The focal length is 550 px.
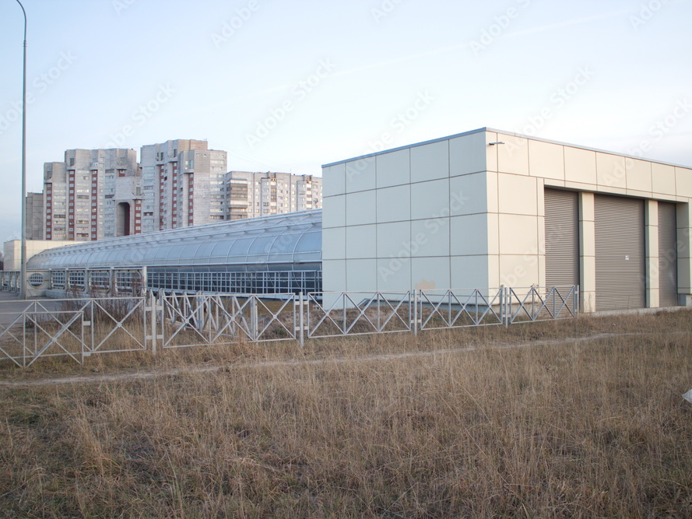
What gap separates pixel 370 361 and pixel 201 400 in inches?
156

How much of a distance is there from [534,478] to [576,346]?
28.1 feet

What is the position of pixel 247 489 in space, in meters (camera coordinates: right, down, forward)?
(-0.88, 2.04, 4.84)

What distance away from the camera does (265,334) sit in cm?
1469

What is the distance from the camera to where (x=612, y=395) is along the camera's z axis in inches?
300

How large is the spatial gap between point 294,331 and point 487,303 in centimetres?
697

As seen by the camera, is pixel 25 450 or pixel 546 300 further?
pixel 546 300

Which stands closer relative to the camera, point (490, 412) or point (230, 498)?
point (230, 498)

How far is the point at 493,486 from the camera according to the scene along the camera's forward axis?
462 centimetres

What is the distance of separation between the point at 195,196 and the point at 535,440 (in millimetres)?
76113

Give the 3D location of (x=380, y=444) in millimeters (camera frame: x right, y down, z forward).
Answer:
(356, 1936, 5719)

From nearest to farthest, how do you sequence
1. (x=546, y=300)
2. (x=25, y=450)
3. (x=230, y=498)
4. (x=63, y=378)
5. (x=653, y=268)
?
(x=230, y=498) → (x=25, y=450) → (x=63, y=378) → (x=546, y=300) → (x=653, y=268)

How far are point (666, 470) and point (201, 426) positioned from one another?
4.83m

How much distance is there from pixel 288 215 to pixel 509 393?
944 inches

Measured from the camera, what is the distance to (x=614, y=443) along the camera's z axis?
5.84 meters

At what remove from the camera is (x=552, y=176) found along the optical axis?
20277mm

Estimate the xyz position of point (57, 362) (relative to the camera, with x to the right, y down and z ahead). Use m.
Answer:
(-5.83, 2.10, 10.96)

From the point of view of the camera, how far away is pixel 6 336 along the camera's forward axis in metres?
15.8

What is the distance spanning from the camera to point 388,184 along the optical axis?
21.2 meters

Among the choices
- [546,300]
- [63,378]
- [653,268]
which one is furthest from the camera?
[653,268]

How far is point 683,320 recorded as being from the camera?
19168 millimetres

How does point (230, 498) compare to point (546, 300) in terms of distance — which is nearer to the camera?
point (230, 498)

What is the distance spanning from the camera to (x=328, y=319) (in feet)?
49.3
